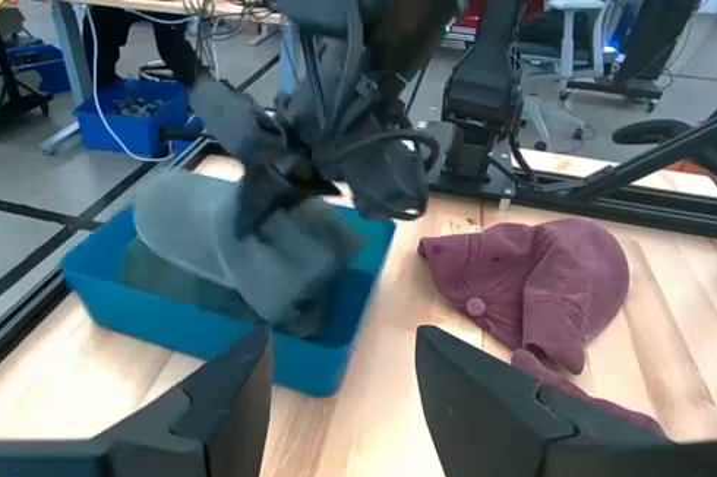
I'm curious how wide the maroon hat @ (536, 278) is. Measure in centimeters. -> 15.1 cm.
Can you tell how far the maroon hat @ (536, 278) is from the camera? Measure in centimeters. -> 44.7 cm.
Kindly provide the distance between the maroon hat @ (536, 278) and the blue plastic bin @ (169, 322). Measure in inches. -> 13.2 in.
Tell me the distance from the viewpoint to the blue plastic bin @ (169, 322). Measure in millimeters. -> 374 mm.
